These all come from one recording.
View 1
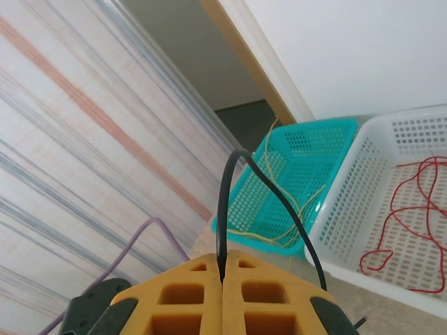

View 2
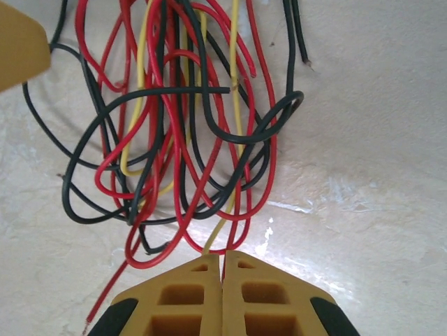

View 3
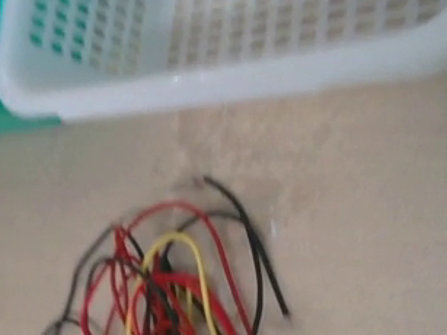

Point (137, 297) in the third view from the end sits 6.4 cm from the camera.
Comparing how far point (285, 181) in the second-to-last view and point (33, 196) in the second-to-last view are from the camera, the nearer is point (285, 181) in the second-to-last view.
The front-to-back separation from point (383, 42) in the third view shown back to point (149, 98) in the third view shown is 4.9 cm.
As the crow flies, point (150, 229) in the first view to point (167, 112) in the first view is 36.0 cm.
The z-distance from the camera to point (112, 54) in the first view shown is 74.9 cm.
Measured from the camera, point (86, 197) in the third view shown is 41.1 cm away.
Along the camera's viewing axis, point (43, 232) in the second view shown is 22.0 cm out.
